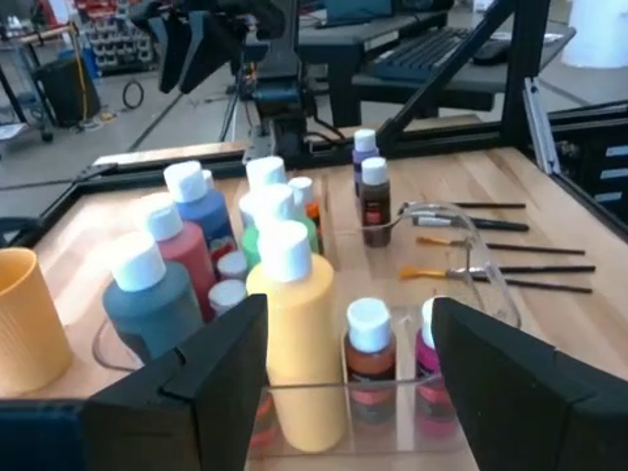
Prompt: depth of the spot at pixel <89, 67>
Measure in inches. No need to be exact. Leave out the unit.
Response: 193

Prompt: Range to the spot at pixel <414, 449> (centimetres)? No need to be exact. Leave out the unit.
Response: 29

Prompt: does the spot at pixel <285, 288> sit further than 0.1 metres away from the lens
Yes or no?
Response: Yes.

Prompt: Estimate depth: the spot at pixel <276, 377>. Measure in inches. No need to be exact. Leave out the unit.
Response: 10

